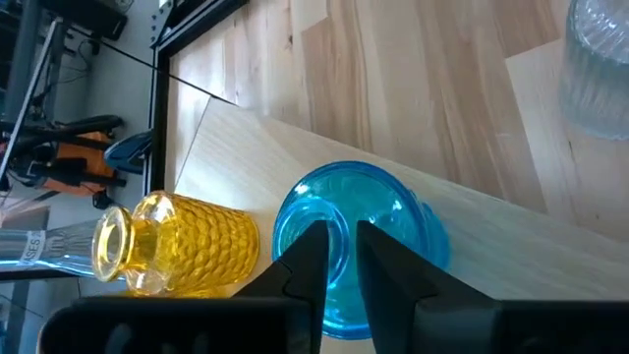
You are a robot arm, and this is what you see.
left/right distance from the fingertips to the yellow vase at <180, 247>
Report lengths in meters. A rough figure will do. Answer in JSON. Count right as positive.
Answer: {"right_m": -0.09}
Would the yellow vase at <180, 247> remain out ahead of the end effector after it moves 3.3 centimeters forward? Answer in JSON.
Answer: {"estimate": true}
